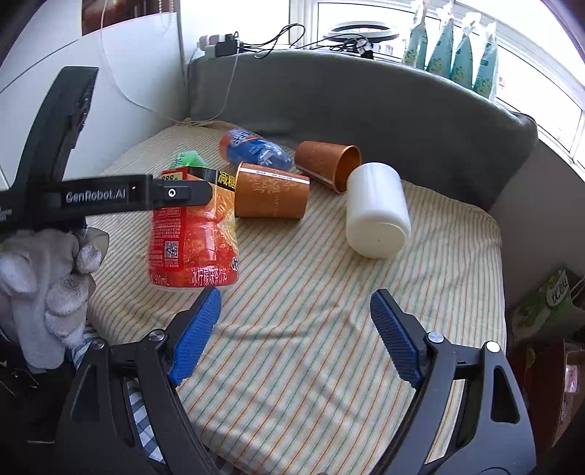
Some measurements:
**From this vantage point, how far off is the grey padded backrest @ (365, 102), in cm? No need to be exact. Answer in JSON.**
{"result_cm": 33}

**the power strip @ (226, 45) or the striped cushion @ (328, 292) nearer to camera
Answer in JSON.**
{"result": "striped cushion"}

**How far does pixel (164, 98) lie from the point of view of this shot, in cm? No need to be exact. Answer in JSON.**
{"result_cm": 51}

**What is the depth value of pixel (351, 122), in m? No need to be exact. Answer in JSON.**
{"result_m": 0.37}

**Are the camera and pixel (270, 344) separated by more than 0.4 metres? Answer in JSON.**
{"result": false}

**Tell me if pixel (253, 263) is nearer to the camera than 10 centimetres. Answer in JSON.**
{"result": false}

